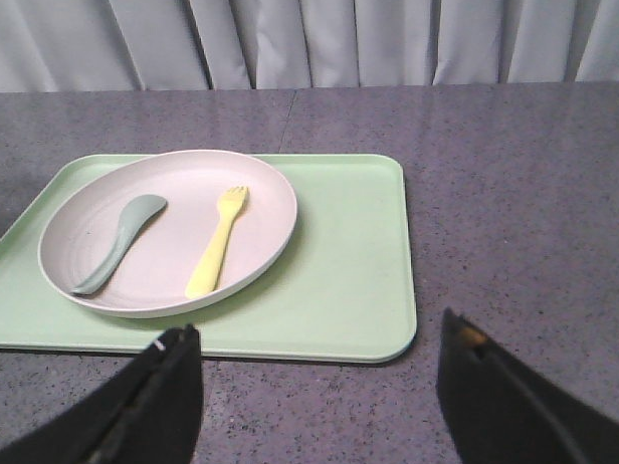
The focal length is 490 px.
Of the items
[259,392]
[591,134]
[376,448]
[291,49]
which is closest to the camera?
[376,448]

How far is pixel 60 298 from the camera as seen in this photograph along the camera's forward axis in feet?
1.346

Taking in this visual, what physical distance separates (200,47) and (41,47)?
233 millimetres

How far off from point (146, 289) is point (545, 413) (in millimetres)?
379

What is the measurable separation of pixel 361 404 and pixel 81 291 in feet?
0.782

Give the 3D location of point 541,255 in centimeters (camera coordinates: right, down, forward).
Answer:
(19.5, 2.0, 42.1)

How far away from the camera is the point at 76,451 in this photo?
6.8 centimetres

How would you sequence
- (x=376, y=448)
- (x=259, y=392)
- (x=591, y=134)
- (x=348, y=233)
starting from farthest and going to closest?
(x=591, y=134) > (x=348, y=233) > (x=259, y=392) > (x=376, y=448)

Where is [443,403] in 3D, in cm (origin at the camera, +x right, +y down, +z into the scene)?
(3.1, 3.9, 11.5)

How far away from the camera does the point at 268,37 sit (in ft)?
2.238

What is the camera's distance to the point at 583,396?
323 millimetres

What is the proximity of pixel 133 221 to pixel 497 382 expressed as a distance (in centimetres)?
42.7

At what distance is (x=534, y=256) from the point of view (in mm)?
422

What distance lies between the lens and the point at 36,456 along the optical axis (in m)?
0.067

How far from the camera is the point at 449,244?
439 mm

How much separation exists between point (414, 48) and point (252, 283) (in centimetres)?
43.6

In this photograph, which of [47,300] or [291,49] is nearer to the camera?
[47,300]

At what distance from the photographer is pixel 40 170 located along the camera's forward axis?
1.879 ft

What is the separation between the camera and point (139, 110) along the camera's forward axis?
26.82 inches

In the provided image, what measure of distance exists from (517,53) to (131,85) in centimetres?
55.2

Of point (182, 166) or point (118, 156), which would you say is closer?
point (182, 166)

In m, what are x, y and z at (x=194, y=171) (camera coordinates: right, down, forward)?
(-0.122, -0.065, 0.525)
